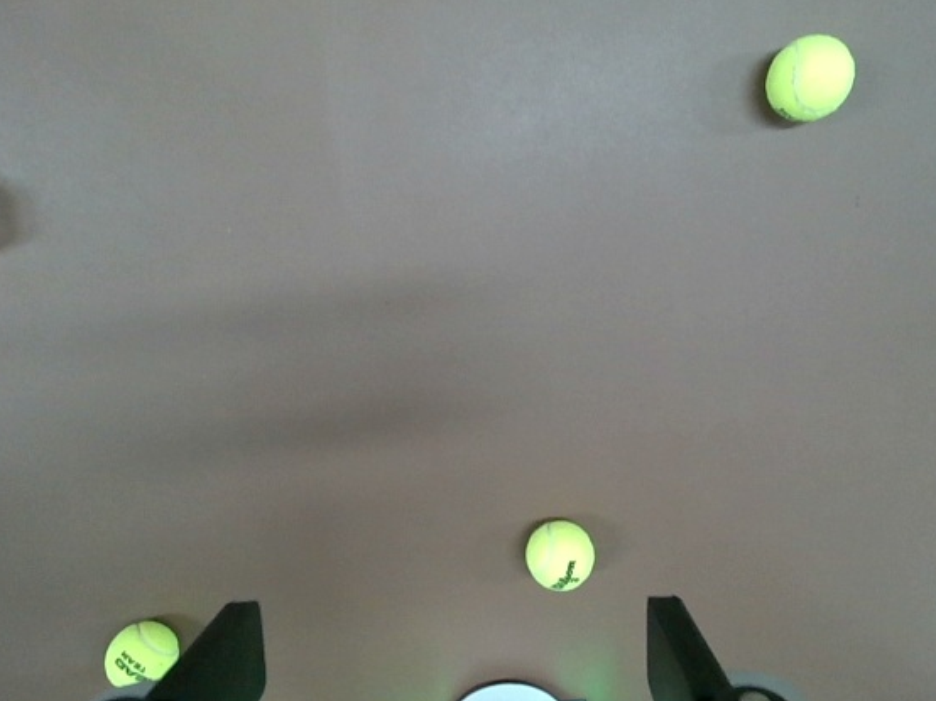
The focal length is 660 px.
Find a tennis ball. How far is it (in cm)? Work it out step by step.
Position in the image: (811, 73)
Edges: (782, 50), (838, 106)
Apparent size = sqrt((838 - 782)**2 + (106 - 50)**2) = 79 px
Physical size ~ 6.5 cm
Distance = focal length * physical size / apparent size = 660 * 6.5 / 79 = 54.3 cm
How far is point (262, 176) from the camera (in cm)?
57.7
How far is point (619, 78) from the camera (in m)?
0.566
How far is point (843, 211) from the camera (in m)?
0.608
